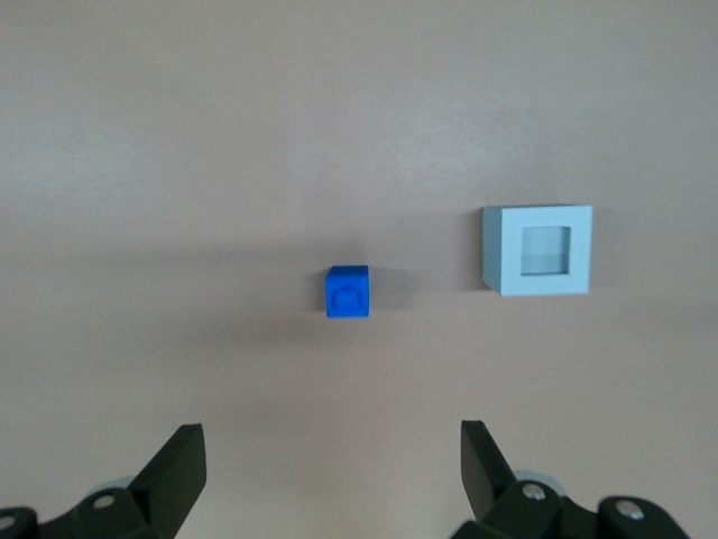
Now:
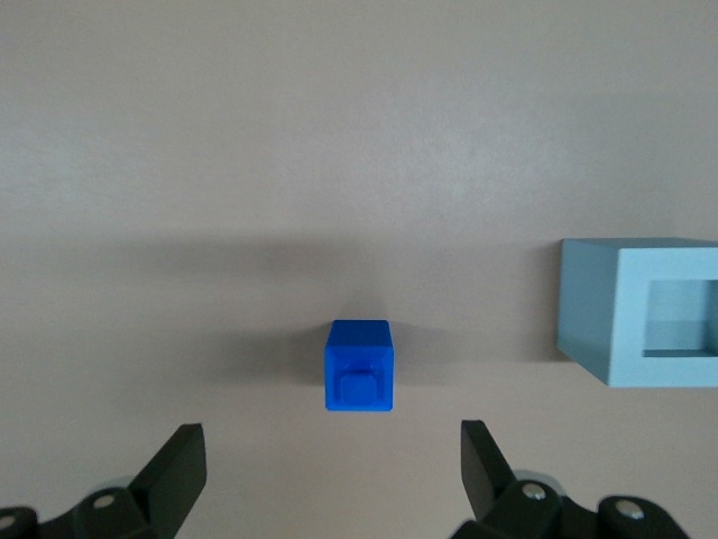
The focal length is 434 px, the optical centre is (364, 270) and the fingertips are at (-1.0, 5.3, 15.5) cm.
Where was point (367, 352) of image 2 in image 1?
[351, 279]
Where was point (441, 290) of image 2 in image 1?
[402, 243]
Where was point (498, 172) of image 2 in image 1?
[437, 163]
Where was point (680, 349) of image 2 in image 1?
[545, 272]
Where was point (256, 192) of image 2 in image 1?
[276, 182]
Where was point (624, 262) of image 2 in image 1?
[505, 217]
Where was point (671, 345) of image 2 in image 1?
[541, 270]
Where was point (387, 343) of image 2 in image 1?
[365, 274]
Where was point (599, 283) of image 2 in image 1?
[495, 232]
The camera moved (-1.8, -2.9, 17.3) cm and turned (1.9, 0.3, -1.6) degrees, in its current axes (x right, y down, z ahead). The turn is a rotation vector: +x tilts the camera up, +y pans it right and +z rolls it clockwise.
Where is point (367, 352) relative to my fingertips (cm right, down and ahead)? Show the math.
Same point in image 1: (351, 279)
Lens distortion: small
Corrected for the turn = (351, 279) rotated by (-1.9, -0.3, 1.6) degrees = (348, 293)
Parallax in y = 293 - 352 = -59 px
Pixels from centre = 293 - 270 = 23 px
Depth = (focal length * move down - pixels from centre * move ahead) / parallax = (434 * (-2.9) - 23 * 17.3) / (-59) = (-1258.6 - 397.9) / (-59) = -1656.5 / (-59) = 28.1 cm
Right of the camera = (x - centre x) * depth / focal length = (367 - 364) * 28.1 / 434 = 0.2 cm
Down from the camera = (y - centre y) * depth / focal length = (352 - 270) * 28.1 / 434 = 5.3 cm
From the fingertips = (right, down, depth) - fingertips = (0.2, 5.3, 28.1) - (-1.0, 5.3, 15.5) = (1.2, 0.0, 12.6) cm
Would closing now pinch that exact spot? no
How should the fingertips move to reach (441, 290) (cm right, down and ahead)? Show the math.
Same point in image 1: (402, 243)
Lens distortion: small
Corrected for the turn = (402, 243) rotated by (-1.9, -0.3, 1.6) degrees = (400, 258)
Parallax in x = 400 - 441 = -41 px
Pixels from centre = 400 - 364 = 36 px
Depth = (focal length * move right - pixels from centre * move ahead) / parallax = (434 * (-1.8) - 36 * 17.3) / (-41) = (-781.2 - 622.8) / (-41) = -1404 / (-41) = 34.2 cm
Right of the camera = (x - centre x) * depth / focal length = (441 - 364) * 34.2 / 434 = 6.1 cm
Down from the camera = (y - centre y) * depth / focal length = (290 - 270) * 34.2 / 434 = 1.6 cm
From the fingertips = (right, down, depth) - fingertips = (6.1, 1.6, 34.2) - (-1.0, 5.3, 15.5) = (7.1, -3.7, 18.7) cm
Would closing now pinch that exact spot? no
